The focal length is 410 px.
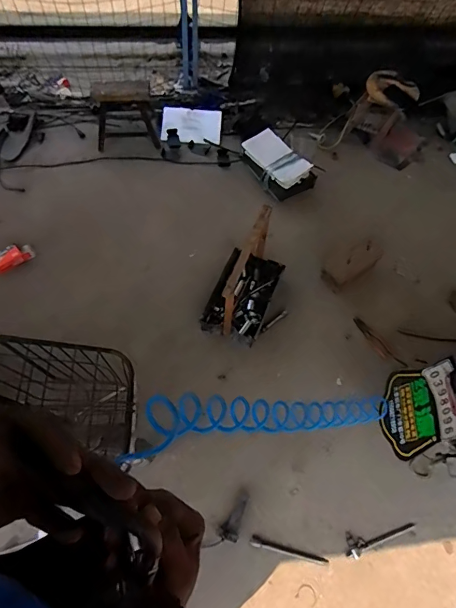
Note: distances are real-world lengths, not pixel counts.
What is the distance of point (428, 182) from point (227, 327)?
1189mm

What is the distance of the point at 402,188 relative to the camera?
1914 millimetres

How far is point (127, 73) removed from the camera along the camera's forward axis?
7.365 feet

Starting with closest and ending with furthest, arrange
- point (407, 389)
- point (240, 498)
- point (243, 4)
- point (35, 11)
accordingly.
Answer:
point (407, 389) → point (240, 498) → point (243, 4) → point (35, 11)

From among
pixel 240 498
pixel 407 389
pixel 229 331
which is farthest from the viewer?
pixel 229 331

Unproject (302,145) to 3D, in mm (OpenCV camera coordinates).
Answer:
(350, -747, 1944)

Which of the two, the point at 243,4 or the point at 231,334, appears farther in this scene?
the point at 243,4

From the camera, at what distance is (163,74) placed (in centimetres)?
232.0

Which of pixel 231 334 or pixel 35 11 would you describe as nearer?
pixel 231 334

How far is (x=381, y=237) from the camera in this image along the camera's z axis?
1887 mm

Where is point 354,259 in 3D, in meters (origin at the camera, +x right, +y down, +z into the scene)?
(0.484, -0.171, 1.579)

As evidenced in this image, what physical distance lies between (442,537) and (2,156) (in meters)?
2.302

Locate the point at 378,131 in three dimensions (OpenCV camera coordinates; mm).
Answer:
(694, -797, 1907)

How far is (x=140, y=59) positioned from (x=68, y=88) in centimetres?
40.9

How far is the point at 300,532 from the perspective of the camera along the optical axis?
48.72 inches

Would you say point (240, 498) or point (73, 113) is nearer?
point (240, 498)

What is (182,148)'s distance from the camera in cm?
197.5

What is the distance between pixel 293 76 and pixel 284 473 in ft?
5.978

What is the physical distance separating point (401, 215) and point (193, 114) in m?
1.112

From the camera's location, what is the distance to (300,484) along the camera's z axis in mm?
1285

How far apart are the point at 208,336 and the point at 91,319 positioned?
1.703ft

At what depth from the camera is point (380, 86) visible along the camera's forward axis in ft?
5.833

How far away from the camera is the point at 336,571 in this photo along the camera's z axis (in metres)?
1.190
